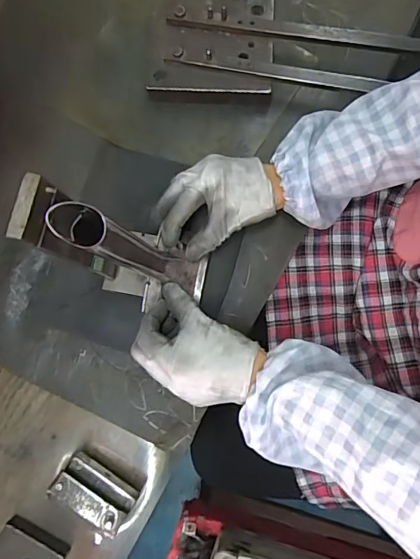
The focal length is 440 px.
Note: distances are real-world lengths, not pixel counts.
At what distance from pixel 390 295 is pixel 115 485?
338 millimetres

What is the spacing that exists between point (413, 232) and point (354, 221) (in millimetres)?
68

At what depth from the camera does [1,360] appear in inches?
18.71

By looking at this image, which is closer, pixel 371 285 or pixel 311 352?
pixel 311 352

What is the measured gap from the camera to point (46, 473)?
0.460 m

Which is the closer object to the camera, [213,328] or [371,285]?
[213,328]

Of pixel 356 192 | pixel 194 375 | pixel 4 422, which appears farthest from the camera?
pixel 4 422

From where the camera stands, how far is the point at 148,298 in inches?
16.86

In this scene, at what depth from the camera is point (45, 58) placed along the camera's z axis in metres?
0.504

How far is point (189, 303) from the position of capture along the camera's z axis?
42.1 cm

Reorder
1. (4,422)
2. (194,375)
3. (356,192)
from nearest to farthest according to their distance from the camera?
1. (194,375)
2. (356,192)
3. (4,422)

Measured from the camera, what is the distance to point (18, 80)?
0.500 metres

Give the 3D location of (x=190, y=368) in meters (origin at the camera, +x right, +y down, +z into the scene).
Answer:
(-0.015, 0.074, 0.385)

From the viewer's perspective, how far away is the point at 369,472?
0.328 metres

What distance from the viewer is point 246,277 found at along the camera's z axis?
0.468 m

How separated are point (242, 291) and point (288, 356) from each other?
107mm

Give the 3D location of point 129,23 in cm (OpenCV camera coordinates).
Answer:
(-9.3, -29.9, 49.0)

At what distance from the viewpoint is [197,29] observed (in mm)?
469

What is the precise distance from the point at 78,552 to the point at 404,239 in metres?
0.449

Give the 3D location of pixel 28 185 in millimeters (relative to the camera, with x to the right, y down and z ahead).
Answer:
(-104, -56, 259)

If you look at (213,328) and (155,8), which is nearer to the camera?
(213,328)

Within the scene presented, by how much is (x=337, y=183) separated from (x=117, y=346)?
0.280 meters

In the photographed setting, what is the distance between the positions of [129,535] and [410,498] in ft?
0.922
